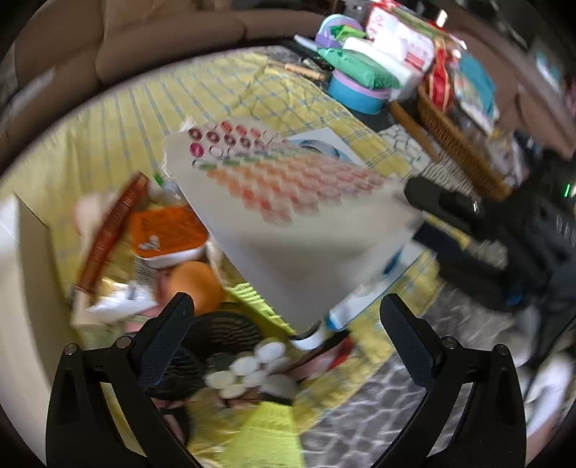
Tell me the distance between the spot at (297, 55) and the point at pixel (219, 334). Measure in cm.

~57.1 centimeters

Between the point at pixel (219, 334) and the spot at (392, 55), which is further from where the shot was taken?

the spot at (392, 55)

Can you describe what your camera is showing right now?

A black gripper is over a cluttered table with a yellow patterned cloth, with a pale sheet or packet bearing rows of small red and orange shapes between its fingers and many small items around it.

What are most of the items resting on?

They are on a table covered with a yellow patterned cloth.

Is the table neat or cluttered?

The table is cluttered, with many items piled close together.

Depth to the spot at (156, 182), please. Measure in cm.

~18.2 centimeters

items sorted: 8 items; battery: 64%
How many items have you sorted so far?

I have sorted 8 items so far.

